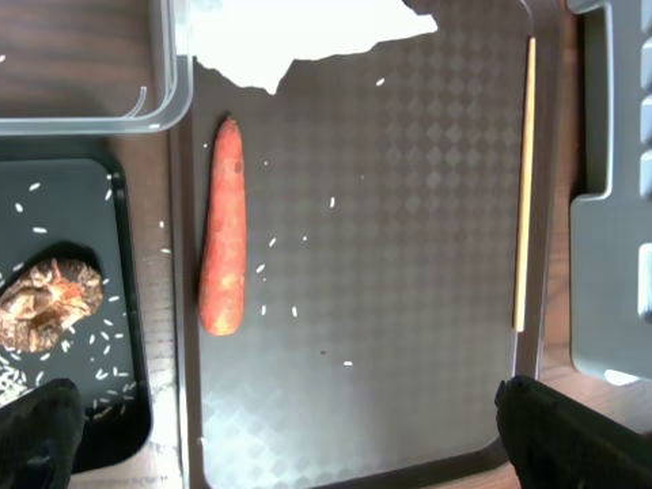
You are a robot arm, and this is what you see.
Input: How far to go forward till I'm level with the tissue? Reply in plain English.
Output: The tissue lies ahead of the gripper tips, along the gripper axis, by 215 millimetres.
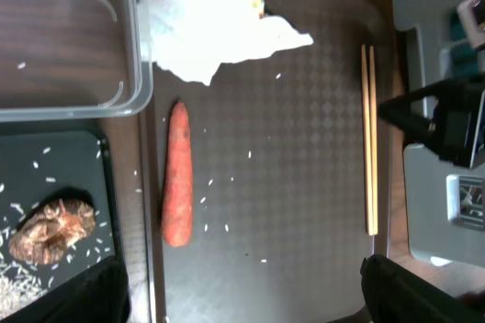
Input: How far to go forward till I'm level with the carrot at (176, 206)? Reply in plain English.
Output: The carrot lies ahead of the gripper tips, along the gripper axis, by 161 millimetres.
